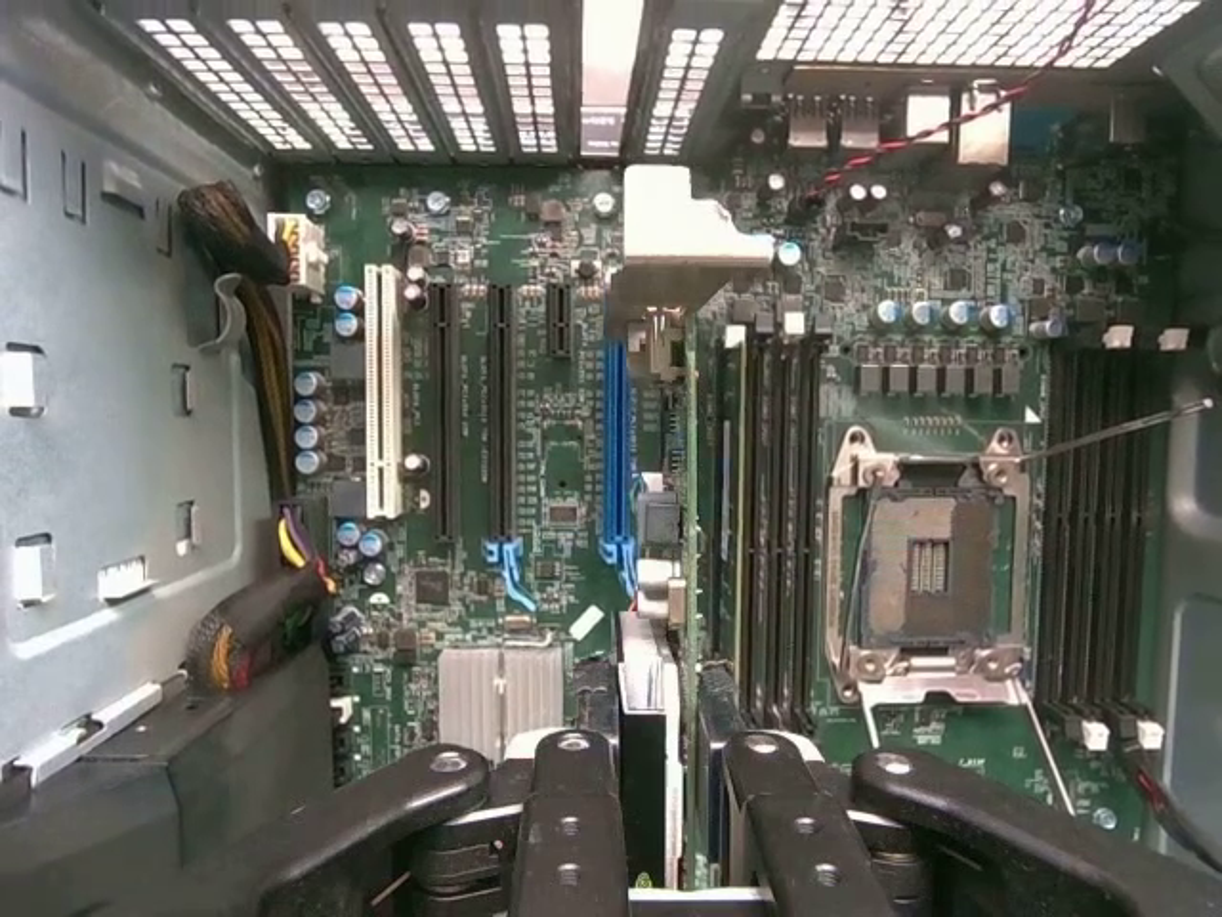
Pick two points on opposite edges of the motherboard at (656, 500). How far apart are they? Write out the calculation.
True span ≈ 30.4 cm
Edge pixels: (327, 507), (1156, 490)
Apparent span = sqrt((1156 - 327)^2 + (507 - 490)^2) = 829 px
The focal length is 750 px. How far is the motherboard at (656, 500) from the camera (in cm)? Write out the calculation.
Depth = focal length * true span / apparent span = 750 * 30.4 / 829 = 27.5 cm
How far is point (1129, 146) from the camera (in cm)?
25.1
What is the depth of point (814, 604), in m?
0.276
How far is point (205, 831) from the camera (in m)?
0.169
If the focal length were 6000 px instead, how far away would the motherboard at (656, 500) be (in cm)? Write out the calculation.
Depth = focal length * true span / apparent span = 6000 * 30.4 / 829 = 220.0 cm
